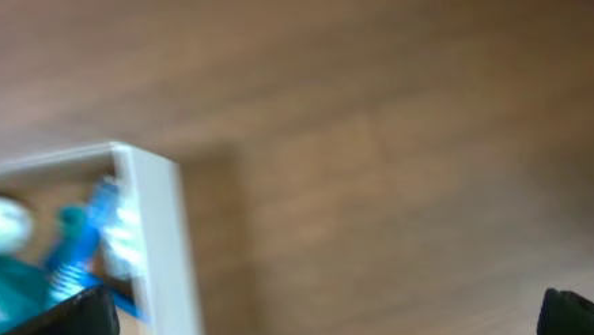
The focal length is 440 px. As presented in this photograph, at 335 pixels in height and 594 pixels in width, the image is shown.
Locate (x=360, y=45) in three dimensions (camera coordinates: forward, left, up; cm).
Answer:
(44.3, -6.6, 12.5)

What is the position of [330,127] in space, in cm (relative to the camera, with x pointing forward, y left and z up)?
(43.5, -3.4, 4.0)

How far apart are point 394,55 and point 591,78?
0.20 m

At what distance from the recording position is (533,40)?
42.8 centimetres

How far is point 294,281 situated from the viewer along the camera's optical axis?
0.42 m

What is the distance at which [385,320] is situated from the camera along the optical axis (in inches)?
16.08

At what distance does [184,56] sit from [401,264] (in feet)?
0.98

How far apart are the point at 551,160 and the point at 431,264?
0.16 meters

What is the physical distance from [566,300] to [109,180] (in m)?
0.40

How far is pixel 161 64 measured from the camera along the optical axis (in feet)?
1.51

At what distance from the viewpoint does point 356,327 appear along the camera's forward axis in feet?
1.34

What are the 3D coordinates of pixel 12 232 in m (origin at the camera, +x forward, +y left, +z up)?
(0.408, 0.245, -0.055)

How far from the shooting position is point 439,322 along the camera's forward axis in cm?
40.4

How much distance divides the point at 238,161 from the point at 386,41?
193 mm

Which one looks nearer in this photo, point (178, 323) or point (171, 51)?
point (178, 323)

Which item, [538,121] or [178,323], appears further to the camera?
[538,121]

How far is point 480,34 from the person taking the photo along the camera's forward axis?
1.421ft

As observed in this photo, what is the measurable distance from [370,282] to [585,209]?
0.22 meters

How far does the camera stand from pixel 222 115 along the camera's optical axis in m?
0.45

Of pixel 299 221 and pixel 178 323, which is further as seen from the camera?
pixel 299 221

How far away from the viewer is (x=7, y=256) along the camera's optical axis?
0.43 meters

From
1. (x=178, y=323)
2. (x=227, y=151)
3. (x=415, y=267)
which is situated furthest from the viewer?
(x=227, y=151)

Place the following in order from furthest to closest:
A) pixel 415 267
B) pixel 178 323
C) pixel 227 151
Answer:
pixel 227 151
pixel 415 267
pixel 178 323
